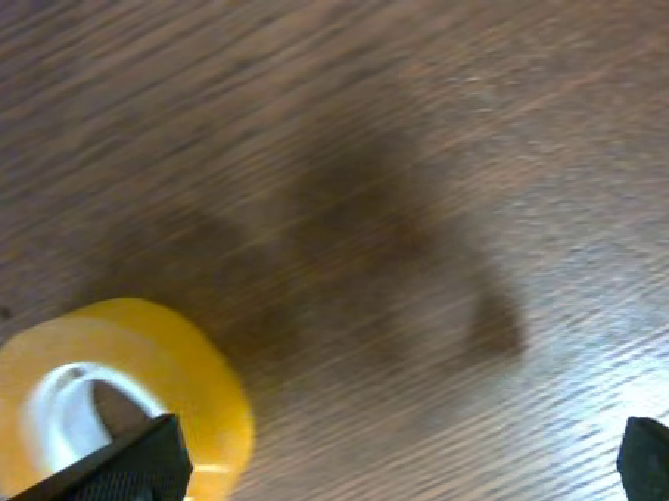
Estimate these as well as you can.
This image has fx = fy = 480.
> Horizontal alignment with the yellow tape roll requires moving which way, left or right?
left
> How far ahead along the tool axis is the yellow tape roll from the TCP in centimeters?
1.1
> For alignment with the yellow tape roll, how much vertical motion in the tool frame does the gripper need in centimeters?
up 1.5
